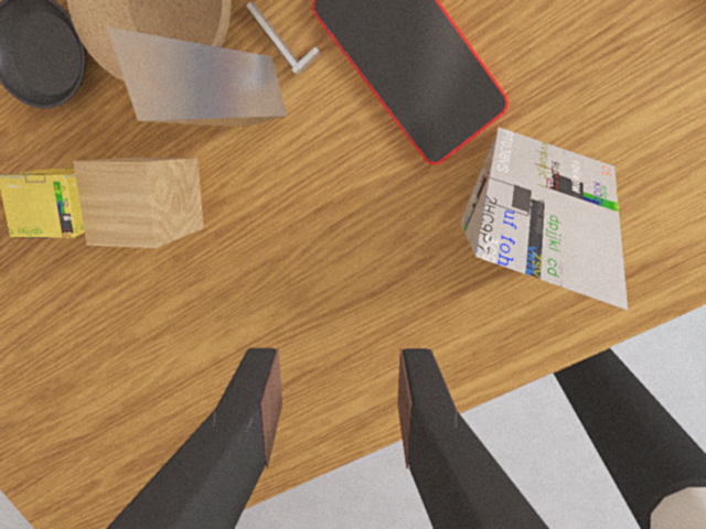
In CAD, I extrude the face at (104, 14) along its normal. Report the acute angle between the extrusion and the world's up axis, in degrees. 40
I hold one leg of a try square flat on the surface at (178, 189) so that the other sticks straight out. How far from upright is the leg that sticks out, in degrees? 90
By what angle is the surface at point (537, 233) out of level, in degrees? 55
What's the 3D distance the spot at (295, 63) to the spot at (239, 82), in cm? 6
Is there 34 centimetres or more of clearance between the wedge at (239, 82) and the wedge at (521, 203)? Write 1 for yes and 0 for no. 0
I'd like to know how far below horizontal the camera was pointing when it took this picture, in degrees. 72
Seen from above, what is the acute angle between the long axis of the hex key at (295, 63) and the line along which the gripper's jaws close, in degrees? 51
